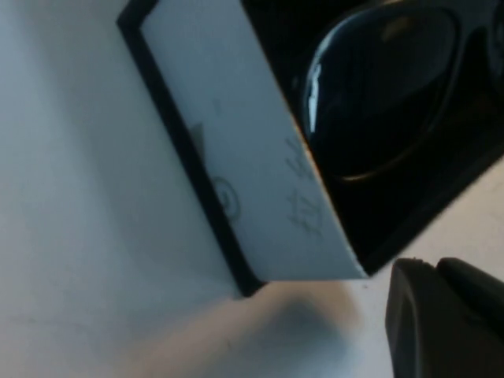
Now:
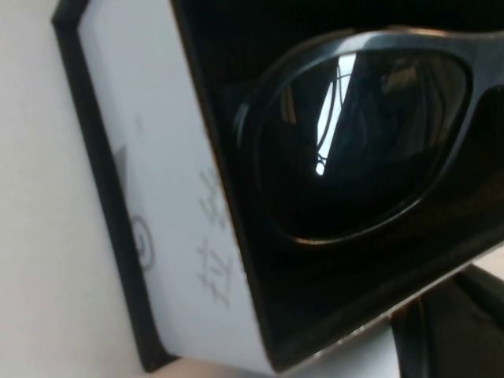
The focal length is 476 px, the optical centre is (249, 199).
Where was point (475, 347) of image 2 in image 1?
on the gripper
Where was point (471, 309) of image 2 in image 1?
on the gripper
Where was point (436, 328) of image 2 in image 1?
on the gripper
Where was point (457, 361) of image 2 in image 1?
on the gripper
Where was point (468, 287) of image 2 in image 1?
on the gripper
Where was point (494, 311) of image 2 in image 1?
on the gripper
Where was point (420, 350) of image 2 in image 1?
on the gripper
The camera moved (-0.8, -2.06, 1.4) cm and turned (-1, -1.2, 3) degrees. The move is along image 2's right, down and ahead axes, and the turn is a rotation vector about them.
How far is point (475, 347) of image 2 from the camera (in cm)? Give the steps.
Match in image 1: it moves with the camera, so can't triangulate
Depth by eye ≈ 7.5 cm
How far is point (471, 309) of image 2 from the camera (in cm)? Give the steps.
Match in image 1: it moves with the camera, so can't triangulate
Depth by eye ≈ 8.8 cm
